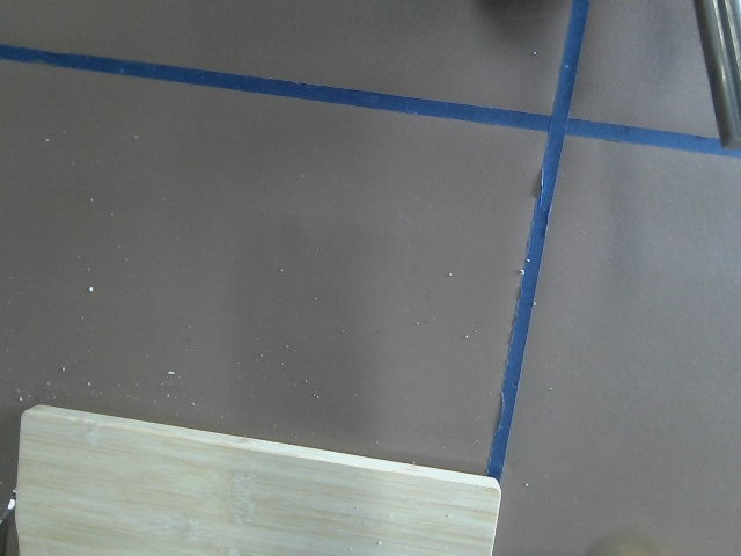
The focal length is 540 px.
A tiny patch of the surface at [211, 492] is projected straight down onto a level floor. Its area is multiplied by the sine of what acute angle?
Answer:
89 deg.
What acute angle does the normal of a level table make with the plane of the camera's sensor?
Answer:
82 deg.
